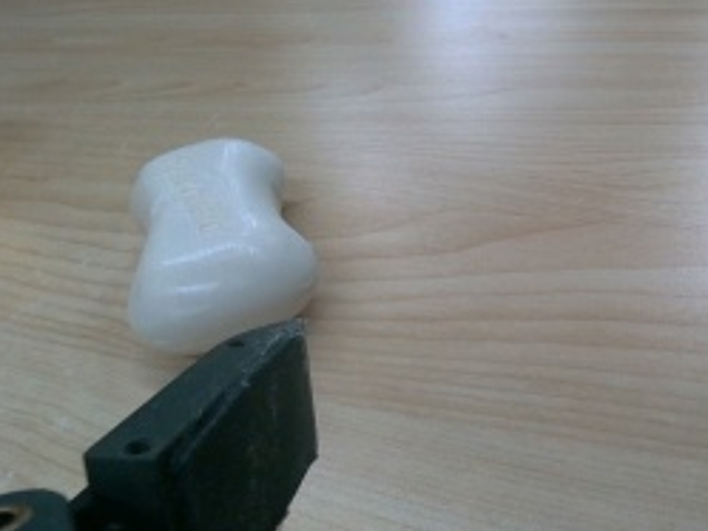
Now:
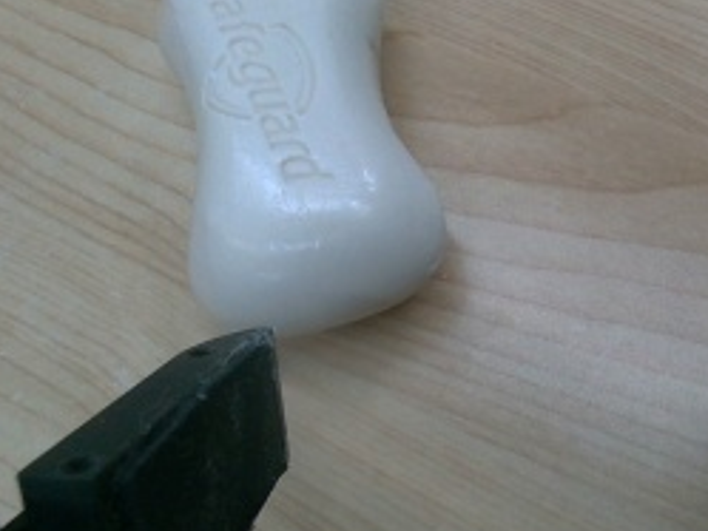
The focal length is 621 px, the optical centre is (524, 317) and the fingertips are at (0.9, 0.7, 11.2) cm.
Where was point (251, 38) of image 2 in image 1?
[189, 179]
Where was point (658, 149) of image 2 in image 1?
[477, 226]
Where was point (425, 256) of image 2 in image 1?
[302, 276]
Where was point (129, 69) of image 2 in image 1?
[107, 250]
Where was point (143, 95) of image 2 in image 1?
[116, 260]
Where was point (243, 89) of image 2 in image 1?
[180, 202]
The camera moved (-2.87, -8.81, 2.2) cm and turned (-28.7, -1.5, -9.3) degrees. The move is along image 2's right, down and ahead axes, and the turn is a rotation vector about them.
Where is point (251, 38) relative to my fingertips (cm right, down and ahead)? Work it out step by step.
Same point in image 1: (189, 179)
Lens distortion: small
Corrected for the turn = (189, 179) rotated by (28.7, 1.5, 9.3) degrees = (170, -298)
Parallax in y = -298 - 38 = -336 px
Pixels from centre = -298 - 317 = -615 px
Depth = (focal length * move down - pixels from centre * move ahead) / parallax = (621 * (-8.81) - (-615) * 2.2) / (-336) = (-5471.01 - (-1353)) / (-336) = -4118.01 / (-336) = 12.3 cm
Right of the camera = (x - centre x) * depth / focal length = (251 - 524) * 12.3 / 621 = -5.4 cm
Down from the camera = (y - centre y) * depth / focal length = (38 - 317) * 12.3 / 621 = -5.5 cm
From the fingertips = (right, down, depth) - fingertips = (-5.4, -5.5, 12.3) - (0.9, 0.7, 11.2) = (-6.3, -6.2, 1.1) cm
Between the fingers? no
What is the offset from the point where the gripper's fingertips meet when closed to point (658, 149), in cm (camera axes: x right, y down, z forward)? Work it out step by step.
Same point in image 1: (477, 226)
Lens distortion: small
Corrected for the turn = (477, 226) rotated by (28.7, 1.5, 9.3) degrees = (533, -157)
Parallax in y = -157 - 149 = -306 px
Pixels from centre = -157 - 317 = -474 px
Depth = (focal length * move down - pixels from centre * move ahead) / parallax = (621 * (-8.81) - (-474) * 2.2) / (-306) = (-5471.01 - (-1042.8)) / (-306) = -4428.21 / (-306) = 14.5 cm
Right of the camera = (x - centre x) * depth / focal length = (658 - 524) * 14.5 / 621 = 3.1 cm
Down from the camera = (y - centre y) * depth / focal length = (149 - 317) * 14.5 / 621 = -3.9 cm
From the fingertips = (right, down, depth) - fingertips = (3.1, -3.9, 14.5) - (0.9, 0.7, 11.2) = (2.2, -4.6, 3.3) cm
Between the fingers? no
